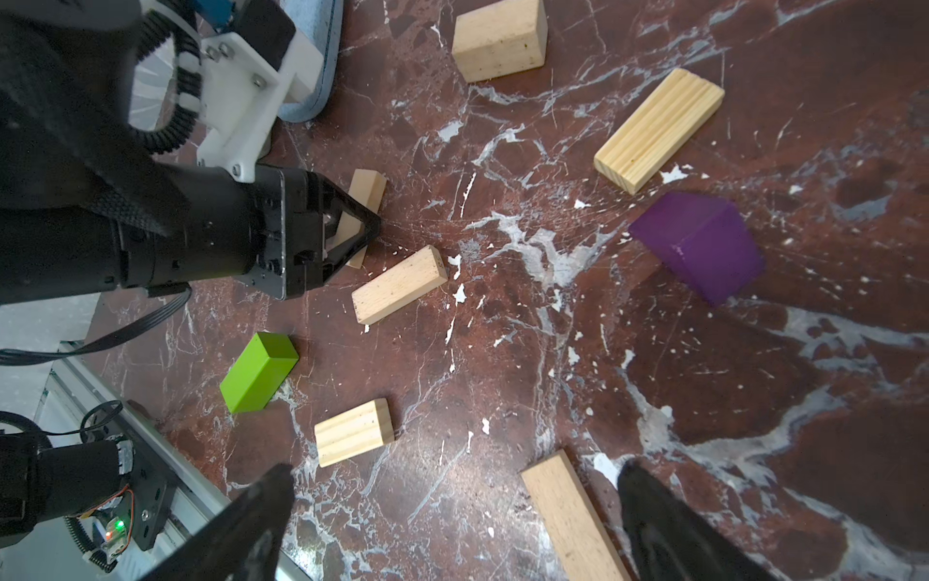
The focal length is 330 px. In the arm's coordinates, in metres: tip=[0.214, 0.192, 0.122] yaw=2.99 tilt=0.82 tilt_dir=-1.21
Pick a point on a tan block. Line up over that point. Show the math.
Tan block: at (567, 513)
Spot straight below the gripper: (538, 424)
Offset right in the image ≈ 0.015 m
Offset up in the image ≈ -0.038 m
Image right, in the arm's axes = (cos(yaw), sin(yaw)) = (cos(2.99), sin(2.99)) = (-0.989, 0.151)
Image up, in the arm's axes = (-sin(yaw), cos(yaw)) = (-0.151, -0.989)
Move = offset right × image right + offset up × image up = 0.015 × (-0.989, 0.151) + (-0.038) × (-0.151, -0.989) = (-0.009, 0.040) m
Goal = tip + move = (0.214, 0.192) + (-0.009, 0.040) = (0.205, 0.232) m
Length of the move = √((-0.009)² + 0.040²) = 0.041 m
Lined up before moving (within 0.02 m)? 0.041 ≥ 0.02, so no
